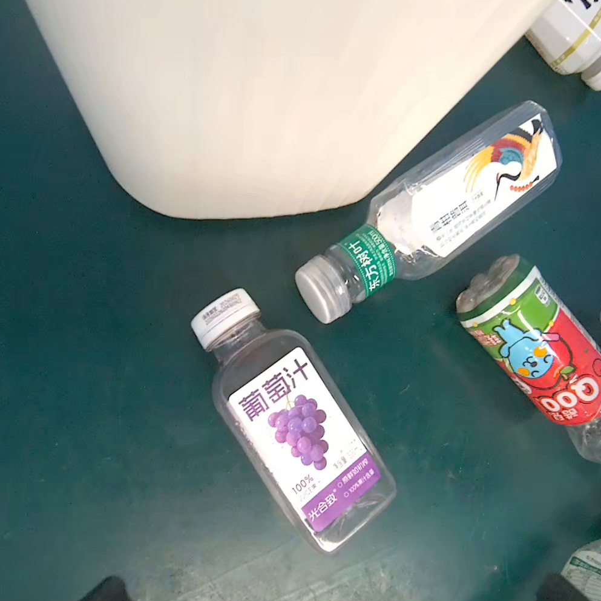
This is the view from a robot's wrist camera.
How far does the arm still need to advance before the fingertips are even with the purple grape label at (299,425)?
132mm.
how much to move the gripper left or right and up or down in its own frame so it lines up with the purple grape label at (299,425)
Left: 20mm, down: 62mm.
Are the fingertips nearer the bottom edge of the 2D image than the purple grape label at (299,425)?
Yes.
